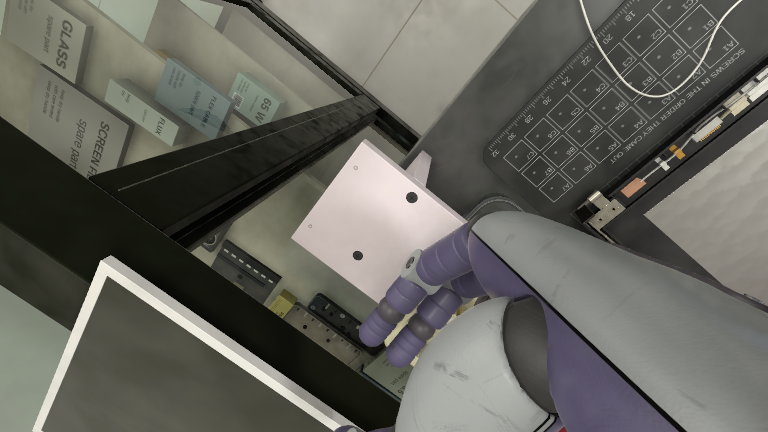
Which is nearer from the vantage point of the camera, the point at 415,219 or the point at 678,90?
the point at 415,219

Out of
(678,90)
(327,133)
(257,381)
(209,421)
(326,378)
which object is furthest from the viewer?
(327,133)

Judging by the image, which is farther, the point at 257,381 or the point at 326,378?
the point at 326,378

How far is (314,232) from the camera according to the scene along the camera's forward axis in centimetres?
27.3

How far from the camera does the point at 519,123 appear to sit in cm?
31.1

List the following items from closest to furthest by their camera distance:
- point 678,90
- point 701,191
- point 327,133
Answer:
point 678,90 < point 701,191 < point 327,133

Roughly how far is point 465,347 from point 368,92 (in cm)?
99.1

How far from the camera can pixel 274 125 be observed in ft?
1.50

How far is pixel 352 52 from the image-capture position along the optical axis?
3.331 feet

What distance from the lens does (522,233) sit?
0.10m

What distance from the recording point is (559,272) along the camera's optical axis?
0.08m

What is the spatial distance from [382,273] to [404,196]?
6.8 cm

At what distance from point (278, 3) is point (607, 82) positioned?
997 mm

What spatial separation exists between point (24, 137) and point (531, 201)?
38.7 cm

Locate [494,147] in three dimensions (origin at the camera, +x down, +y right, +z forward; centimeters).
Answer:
(-6.3, 10.2, 32.3)

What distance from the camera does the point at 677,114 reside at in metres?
0.29

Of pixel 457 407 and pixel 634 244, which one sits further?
pixel 634 244

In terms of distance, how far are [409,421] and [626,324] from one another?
0.06 m

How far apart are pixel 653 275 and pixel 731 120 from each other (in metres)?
0.33

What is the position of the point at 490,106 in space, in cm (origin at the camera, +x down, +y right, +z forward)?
(-9.8, 9.6, 31.3)

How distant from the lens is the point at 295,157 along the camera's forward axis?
1.456 feet

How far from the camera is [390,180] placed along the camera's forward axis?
246mm

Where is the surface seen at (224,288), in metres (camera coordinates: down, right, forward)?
(0.048, -0.105, 0.229)
